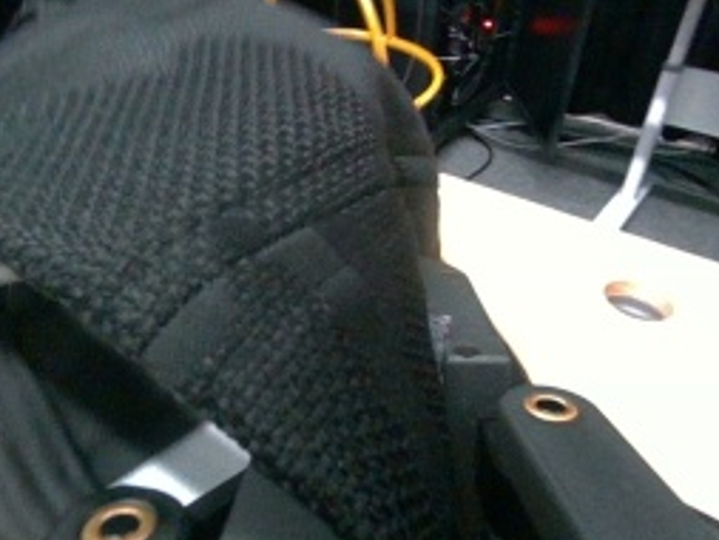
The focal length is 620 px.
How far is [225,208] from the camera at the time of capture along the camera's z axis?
0.068 meters

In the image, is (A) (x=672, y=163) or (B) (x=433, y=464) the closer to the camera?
(B) (x=433, y=464)

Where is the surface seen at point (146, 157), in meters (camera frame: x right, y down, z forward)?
(-0.024, -0.013, 0.070)

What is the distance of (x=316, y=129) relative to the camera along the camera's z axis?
0.257 ft

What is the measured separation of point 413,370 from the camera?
75 mm

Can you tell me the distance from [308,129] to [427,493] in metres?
0.046

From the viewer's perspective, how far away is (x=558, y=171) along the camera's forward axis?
1.950 metres

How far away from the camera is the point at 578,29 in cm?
160.7

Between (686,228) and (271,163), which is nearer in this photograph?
(271,163)

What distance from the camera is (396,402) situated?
2.79 inches

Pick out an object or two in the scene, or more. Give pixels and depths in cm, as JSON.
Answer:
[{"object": "knitted cap", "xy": [220, 186], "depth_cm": 6.9}]

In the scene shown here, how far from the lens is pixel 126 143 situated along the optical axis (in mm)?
71

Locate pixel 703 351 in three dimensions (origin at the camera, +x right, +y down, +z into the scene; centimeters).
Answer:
(22.8, 5.4, 41.6)

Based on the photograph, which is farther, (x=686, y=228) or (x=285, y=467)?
(x=686, y=228)

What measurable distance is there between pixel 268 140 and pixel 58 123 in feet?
0.083

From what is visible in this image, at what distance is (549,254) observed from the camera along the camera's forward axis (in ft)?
1.641

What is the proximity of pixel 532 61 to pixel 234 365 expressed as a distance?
81.89 inches

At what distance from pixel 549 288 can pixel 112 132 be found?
428mm
